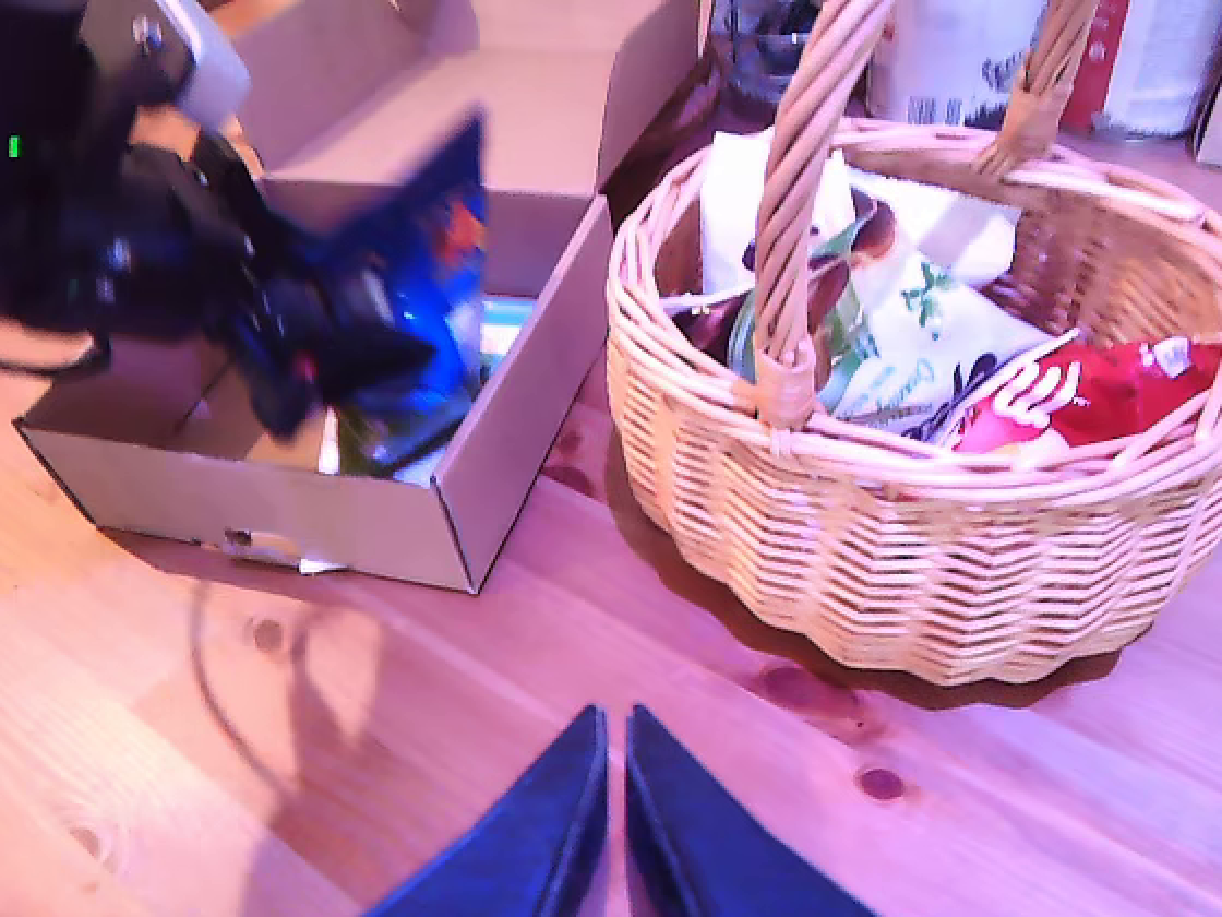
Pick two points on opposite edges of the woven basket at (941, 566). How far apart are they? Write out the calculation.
Actual size ≈ 20.2 cm
Edge pixels: (734, 590), (1119, 168)
Size in the image = √((1119 - 734)² + (590 - 168)²) = 571 px
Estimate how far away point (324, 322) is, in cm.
34.7
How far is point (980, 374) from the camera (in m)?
0.34
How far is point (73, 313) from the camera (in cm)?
31.7
